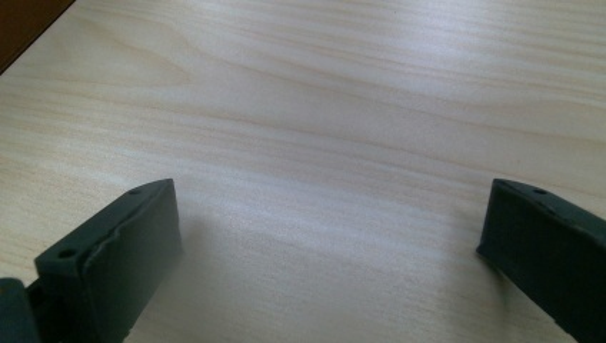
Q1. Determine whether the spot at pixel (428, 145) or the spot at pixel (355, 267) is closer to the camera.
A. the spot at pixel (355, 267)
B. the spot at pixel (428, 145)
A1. A.

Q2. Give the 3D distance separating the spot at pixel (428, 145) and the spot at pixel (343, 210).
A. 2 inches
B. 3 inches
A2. A.

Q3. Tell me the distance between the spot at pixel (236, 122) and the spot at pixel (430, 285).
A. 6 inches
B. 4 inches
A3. B.

